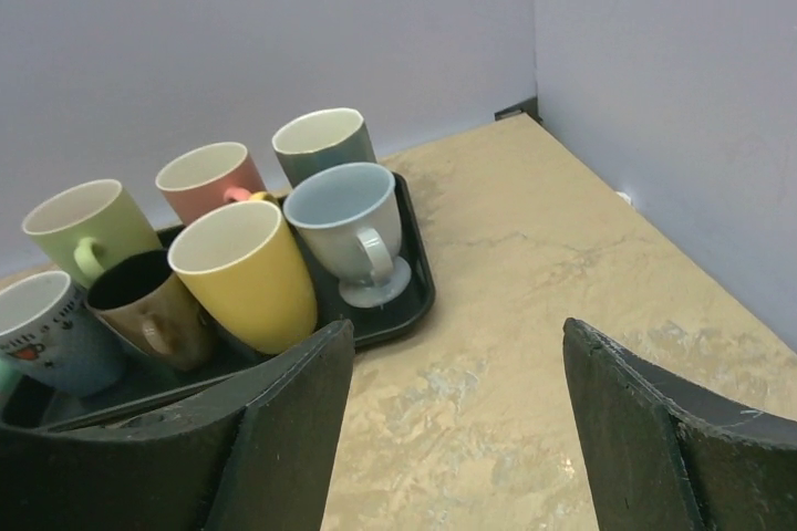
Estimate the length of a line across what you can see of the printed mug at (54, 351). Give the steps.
True size ≈ 10.0 cm
Opposite edges: (11, 285), (84, 396)
Apparent size = sqrt((84 - 11)^2 + (396 - 285)^2) = 133 px
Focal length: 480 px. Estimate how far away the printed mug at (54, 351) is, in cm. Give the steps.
Distance = focal length * true size / apparent size = 480 * 10.0 / 133 = 36.1 cm
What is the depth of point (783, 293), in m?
0.338
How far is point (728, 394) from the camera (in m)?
0.294
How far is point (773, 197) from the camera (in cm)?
32.1
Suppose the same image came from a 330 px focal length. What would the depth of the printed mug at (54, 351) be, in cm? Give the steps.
Distance = focal length * true size / apparent size = 330 * 10.0 / 133 = 24.8 cm
